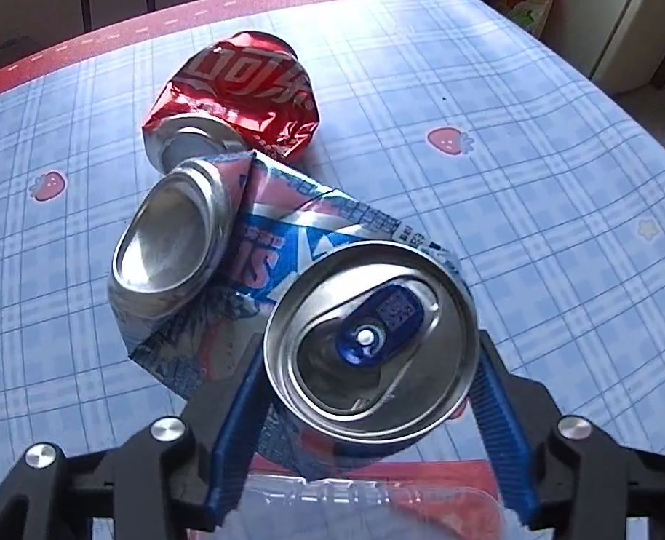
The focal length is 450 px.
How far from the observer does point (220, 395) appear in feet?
0.309

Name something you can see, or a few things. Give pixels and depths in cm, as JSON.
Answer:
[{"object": "blue can", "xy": [327, 305], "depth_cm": 11.4}]

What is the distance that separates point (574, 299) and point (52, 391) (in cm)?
28.9

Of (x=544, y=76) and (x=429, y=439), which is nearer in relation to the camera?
(x=429, y=439)

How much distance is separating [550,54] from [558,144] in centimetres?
9.9

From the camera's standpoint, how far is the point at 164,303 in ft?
0.432

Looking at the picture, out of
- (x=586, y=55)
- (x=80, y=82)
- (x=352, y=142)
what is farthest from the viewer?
(x=586, y=55)

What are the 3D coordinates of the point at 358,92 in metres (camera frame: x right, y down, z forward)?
(0.017, -0.122, 0.293)

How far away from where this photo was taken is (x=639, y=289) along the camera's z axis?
227 millimetres

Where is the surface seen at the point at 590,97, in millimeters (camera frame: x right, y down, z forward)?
(194, -128, 281)

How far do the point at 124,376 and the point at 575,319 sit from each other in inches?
9.47

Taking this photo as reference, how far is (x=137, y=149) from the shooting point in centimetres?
26.8

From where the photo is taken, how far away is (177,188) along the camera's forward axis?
14.4cm

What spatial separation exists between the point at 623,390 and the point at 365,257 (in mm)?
186

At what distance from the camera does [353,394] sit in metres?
0.104

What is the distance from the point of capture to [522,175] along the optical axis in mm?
265

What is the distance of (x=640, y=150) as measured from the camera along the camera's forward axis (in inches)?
9.94

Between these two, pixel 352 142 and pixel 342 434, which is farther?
pixel 352 142
